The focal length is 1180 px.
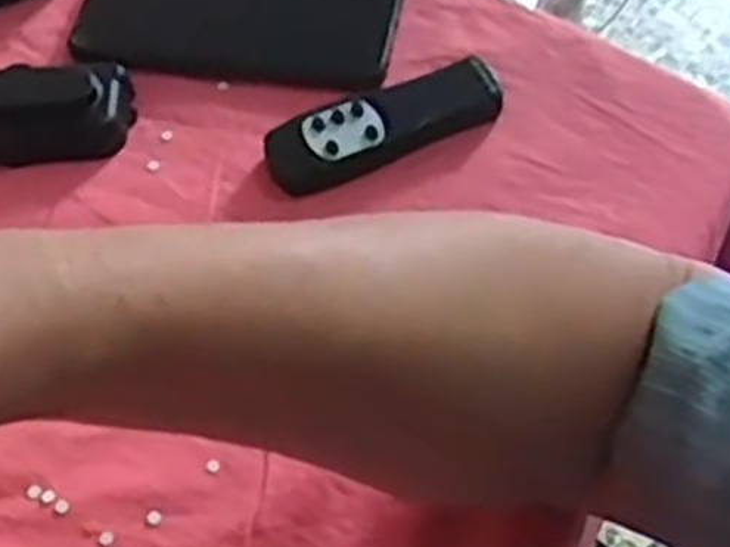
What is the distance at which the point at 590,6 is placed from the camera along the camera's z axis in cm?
178.2

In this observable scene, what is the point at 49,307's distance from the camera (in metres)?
0.25

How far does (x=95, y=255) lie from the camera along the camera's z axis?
0.27 m

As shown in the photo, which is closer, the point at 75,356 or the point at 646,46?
the point at 75,356

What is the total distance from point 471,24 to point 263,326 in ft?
1.14

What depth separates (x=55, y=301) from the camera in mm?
253

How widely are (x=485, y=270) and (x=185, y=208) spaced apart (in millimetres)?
221

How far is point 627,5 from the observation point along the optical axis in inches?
70.05

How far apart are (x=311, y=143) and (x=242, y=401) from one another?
0.25 meters

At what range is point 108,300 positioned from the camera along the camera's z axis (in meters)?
0.26

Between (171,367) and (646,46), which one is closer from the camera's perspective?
(171,367)

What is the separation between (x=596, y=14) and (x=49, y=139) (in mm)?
1360

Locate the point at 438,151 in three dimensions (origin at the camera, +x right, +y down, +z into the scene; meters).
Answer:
(0.034, -0.057, 0.552)

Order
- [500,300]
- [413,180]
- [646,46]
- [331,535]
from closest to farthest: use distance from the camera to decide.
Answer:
[500,300]
[331,535]
[413,180]
[646,46]

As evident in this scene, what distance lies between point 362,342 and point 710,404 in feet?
0.36

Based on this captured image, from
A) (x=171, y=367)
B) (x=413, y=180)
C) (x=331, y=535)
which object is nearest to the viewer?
(x=171, y=367)

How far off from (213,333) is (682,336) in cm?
16.4

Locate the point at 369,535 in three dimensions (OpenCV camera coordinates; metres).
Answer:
(0.001, 0.100, 0.453)

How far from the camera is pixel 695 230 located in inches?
21.06

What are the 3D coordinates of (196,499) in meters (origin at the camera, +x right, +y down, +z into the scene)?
(-0.067, 0.089, 0.465)

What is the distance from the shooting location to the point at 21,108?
560 mm

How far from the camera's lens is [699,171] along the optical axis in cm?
56.0

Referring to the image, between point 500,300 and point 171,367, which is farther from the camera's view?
point 500,300
